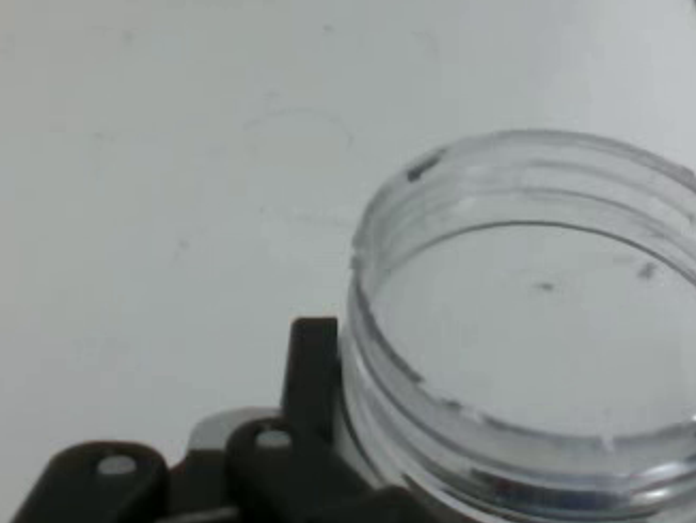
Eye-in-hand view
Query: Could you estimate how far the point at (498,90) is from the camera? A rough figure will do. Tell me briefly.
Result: From the viewpoint of this photo, the point at (498,90) is 22 inches away.
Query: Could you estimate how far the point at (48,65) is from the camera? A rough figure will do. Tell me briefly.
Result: From the viewpoint of this photo, the point at (48,65) is 23 inches away.
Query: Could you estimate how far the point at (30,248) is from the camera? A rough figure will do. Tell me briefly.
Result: From the viewpoint of this photo, the point at (30,248) is 19 inches away.
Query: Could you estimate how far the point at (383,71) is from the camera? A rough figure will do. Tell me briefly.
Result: From the viewpoint of this photo, the point at (383,71) is 23 inches away.
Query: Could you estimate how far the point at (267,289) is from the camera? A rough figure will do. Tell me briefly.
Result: From the viewpoint of this photo, the point at (267,289) is 18 inches away.
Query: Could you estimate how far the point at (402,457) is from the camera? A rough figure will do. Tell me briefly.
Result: From the viewpoint of this photo, the point at (402,457) is 6 inches away.
